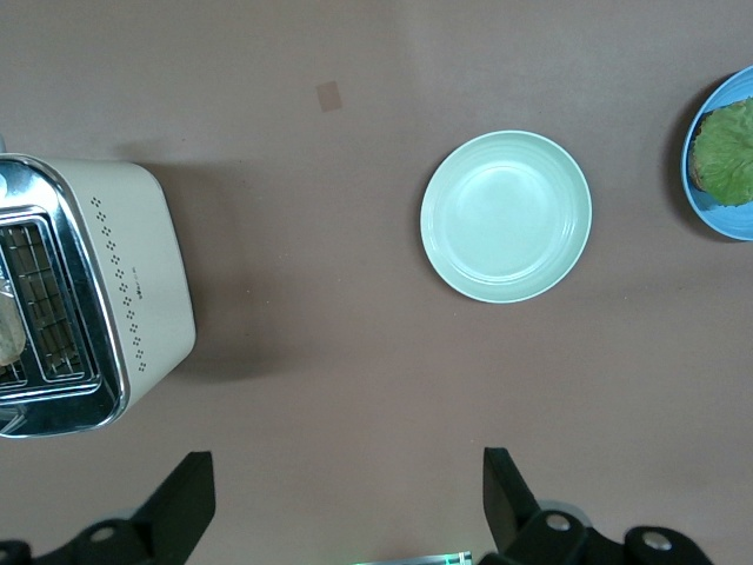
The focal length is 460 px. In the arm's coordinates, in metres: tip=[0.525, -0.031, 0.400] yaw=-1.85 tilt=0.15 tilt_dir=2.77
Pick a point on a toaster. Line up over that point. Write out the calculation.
Toaster: at (98, 317)
Going straight down, the gripper lands at: (376, 258)
Gap right in the picture ≈ -0.238 m
Gap up in the picture ≈ -0.014 m
Picture right, in the arm's axes = (cos(yaw), sin(yaw)) = (cos(-1.85), sin(-1.85)) = (-0.276, -0.961)
Picture up, in the arm's axes = (-sin(yaw), cos(yaw)) = (0.961, -0.276)
Move = gap right · picture right + gap up · picture up = -0.238 · (-0.276, -0.961) + (-0.014) · (0.961, -0.276) = (0.052, 0.233) m
New position = tip + move = (0.525, -0.031) + (0.052, 0.233) = (0.577, 0.202) m
Length of the move = √(0.052² + 0.233²) = 0.239 m
Lined up before moving (within 0.02 m)? 0.239 ≥ 0.02, so no
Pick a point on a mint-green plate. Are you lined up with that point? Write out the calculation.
Mint-green plate: at (506, 208)
Going straight down, the gripper lands at: (376, 258)
Gap right in the picture ≈ 0.156 m
Gap up in the picture ≈ 0.059 m
Picture right, in the arm's axes = (cos(yaw), sin(yaw)) = (cos(-1.85), sin(-1.85)) = (-0.276, -0.961)
Picture up, in the arm's axes = (-sin(yaw), cos(yaw)) = (0.961, -0.276)
Move = gap right · picture right + gap up · picture up = 0.156 · (-0.276, -0.961) + 0.059 · (0.961, -0.276) = (0.014, -0.166) m
New position = tip + move = (0.525, -0.031) + (0.014, -0.166) = (0.539, -0.197) m
Length of the move = √(0.014² + (-0.166)²) = 0.167 m
Lined up (within 0.02 m)? 0.167 ≥ 0.02, so no
